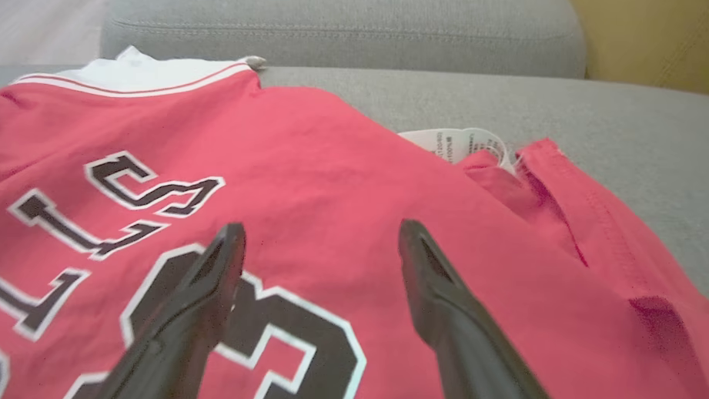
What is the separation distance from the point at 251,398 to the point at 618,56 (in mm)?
503

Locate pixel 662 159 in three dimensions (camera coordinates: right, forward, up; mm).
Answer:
(178, 234, 23)

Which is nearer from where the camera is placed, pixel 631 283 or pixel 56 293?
pixel 56 293

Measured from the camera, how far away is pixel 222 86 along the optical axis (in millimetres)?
215

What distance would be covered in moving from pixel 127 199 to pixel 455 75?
0.794ft

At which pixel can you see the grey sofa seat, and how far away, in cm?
(669, 149), 24.2 cm

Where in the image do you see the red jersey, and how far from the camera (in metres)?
(361, 202), 0.158 metres

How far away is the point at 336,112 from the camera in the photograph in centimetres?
18.6

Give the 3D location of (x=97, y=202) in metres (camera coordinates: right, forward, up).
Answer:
(-0.112, 0.154, -0.001)

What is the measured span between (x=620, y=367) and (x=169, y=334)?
14.4 centimetres

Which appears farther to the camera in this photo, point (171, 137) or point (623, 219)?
point (171, 137)

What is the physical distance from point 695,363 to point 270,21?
0.401m

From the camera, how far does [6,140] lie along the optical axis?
6.48 inches

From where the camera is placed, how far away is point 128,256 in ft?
0.435

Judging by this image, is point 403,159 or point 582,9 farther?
point 582,9

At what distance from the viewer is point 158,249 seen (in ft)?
0.444

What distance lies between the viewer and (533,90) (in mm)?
283

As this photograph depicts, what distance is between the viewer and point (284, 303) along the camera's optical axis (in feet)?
0.446

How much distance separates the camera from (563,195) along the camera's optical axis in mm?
177
